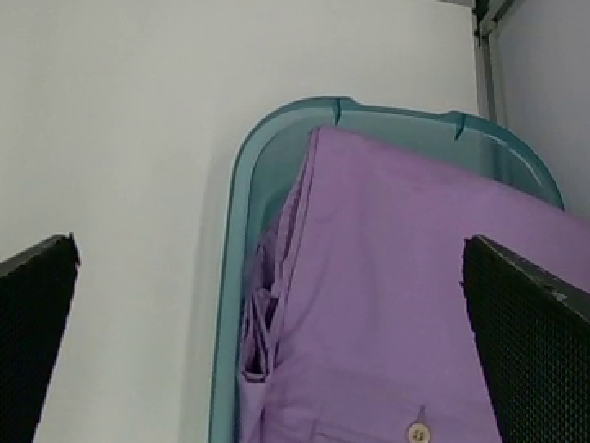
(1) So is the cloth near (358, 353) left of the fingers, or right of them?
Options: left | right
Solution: right
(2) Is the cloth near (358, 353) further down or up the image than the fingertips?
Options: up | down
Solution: down
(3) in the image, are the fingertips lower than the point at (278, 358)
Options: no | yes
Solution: no
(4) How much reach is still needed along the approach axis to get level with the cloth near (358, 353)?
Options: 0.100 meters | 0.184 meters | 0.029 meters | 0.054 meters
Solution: 0.100 meters
